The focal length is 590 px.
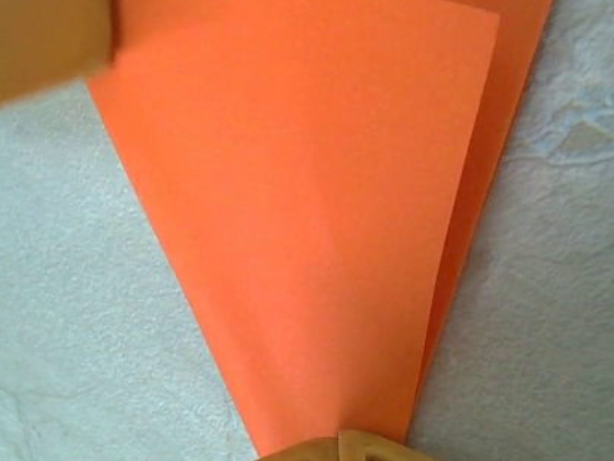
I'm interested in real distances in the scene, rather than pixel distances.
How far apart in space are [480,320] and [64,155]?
0.269ft

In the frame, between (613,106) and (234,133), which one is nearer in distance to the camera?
(613,106)

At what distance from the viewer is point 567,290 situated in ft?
0.224

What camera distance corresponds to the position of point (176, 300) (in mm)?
106

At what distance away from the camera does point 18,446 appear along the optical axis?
151 millimetres

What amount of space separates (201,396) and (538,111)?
0.076m

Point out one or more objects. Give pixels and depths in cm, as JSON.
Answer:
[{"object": "paper plane", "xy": [315, 194], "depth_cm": 8.2}]

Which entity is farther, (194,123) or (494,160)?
(194,123)

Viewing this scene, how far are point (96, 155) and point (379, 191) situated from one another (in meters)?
0.058

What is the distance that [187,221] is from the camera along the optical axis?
0.097m

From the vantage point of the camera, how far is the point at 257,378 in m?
0.097

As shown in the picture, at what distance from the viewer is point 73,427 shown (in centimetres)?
13.5

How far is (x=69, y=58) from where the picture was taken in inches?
3.51

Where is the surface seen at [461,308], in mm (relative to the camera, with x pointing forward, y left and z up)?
(76, -20, -10)

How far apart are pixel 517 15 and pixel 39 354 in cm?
12.1

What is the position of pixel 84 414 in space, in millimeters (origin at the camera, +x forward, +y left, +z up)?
(131, 49, -41)

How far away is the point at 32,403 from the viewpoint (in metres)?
0.142

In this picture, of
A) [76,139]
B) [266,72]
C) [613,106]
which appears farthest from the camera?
[76,139]
